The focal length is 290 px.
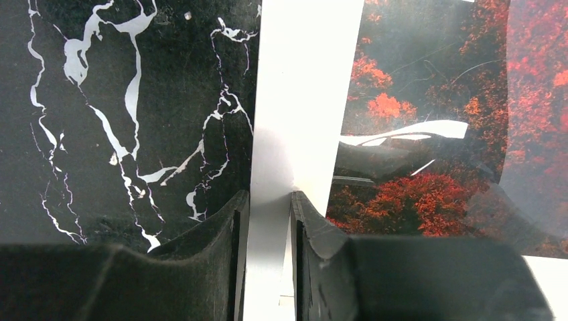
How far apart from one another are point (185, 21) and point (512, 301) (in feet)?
0.46

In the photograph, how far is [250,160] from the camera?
153mm

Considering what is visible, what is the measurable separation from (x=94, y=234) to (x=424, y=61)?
7.97 inches

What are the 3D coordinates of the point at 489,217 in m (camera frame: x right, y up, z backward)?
(0.114, -0.030, -0.159)

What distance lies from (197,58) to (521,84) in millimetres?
150

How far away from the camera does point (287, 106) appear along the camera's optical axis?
0.14 metres

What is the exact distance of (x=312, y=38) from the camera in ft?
0.41

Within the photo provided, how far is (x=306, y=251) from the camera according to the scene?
7.3 cm

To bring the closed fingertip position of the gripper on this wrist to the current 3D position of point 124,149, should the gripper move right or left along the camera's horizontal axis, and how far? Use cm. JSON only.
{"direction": "left", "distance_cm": 7.6}

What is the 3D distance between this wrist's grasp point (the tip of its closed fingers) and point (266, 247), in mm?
35

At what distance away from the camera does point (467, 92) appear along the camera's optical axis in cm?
13.5

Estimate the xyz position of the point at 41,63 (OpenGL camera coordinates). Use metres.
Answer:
(-0.113, 0.047, -0.134)

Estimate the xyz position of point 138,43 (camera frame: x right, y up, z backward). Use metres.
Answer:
(-0.066, 0.055, -0.131)

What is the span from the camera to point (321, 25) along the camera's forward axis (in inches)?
4.83

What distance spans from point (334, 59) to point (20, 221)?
0.20m

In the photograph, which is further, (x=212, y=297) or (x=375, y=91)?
(x=375, y=91)

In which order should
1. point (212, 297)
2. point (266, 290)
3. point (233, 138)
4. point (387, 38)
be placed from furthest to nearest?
point (266, 290)
point (233, 138)
point (387, 38)
point (212, 297)

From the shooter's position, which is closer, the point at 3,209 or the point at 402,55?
the point at 402,55

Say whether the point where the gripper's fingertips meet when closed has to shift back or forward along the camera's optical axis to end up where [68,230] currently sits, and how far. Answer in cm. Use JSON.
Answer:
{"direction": "forward", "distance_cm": 2.2}

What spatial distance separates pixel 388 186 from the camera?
152mm

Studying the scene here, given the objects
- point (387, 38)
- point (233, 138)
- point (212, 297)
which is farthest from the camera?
point (233, 138)

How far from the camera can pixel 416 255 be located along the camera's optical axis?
0.109 feet

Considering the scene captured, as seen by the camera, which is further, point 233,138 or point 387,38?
point 233,138

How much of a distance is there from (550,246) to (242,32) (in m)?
0.20

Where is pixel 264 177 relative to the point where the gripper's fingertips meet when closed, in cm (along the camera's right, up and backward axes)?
(-0.2, 1.0, 0.0)

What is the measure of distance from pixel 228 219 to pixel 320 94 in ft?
0.23

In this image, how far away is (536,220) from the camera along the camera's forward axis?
159mm
